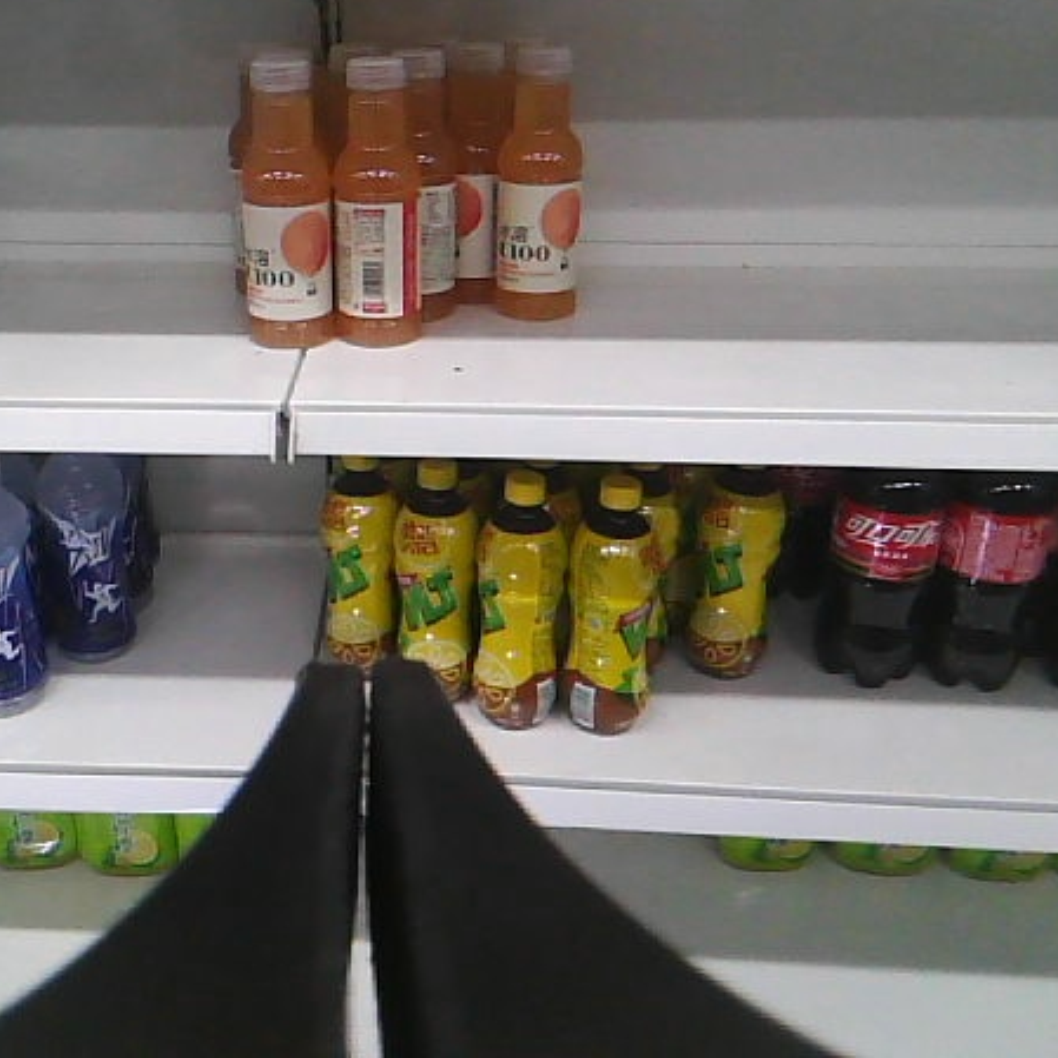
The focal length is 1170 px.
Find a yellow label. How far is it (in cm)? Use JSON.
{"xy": [356, 521], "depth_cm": 90.5}
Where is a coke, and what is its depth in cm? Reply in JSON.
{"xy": [887, 521], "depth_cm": 88.8}
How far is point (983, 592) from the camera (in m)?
0.906
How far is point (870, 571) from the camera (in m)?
0.906
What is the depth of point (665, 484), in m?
0.889
